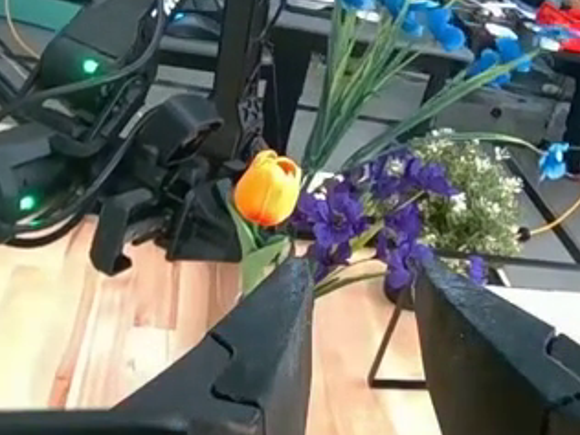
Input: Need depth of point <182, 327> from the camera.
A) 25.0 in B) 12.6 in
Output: A) 25.0 in
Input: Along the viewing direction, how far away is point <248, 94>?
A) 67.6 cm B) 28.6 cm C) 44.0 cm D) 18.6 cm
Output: A) 67.6 cm
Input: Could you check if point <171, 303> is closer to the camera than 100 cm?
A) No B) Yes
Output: B) Yes
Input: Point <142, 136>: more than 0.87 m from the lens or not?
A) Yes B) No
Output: B) No
